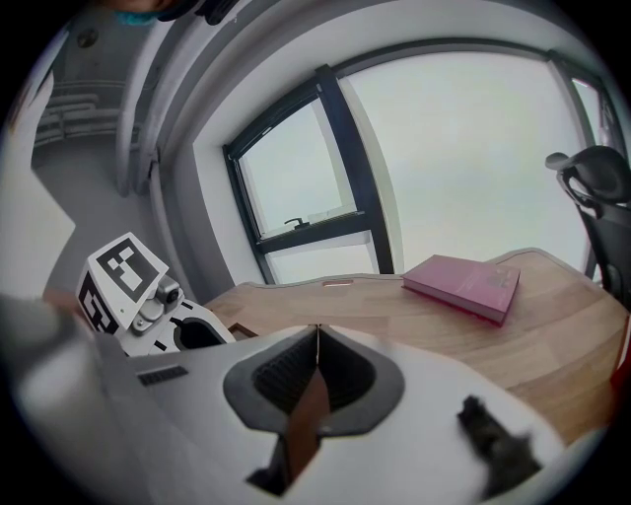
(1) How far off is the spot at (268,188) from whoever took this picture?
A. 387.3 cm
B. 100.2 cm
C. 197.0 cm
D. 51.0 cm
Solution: B
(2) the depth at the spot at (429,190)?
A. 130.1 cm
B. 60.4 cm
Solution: B
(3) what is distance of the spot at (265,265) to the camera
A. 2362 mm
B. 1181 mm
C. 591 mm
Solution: B
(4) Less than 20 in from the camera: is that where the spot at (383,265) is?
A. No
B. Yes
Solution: A
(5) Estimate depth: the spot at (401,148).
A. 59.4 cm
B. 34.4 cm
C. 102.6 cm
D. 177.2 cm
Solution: A
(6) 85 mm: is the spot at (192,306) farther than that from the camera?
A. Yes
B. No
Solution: A
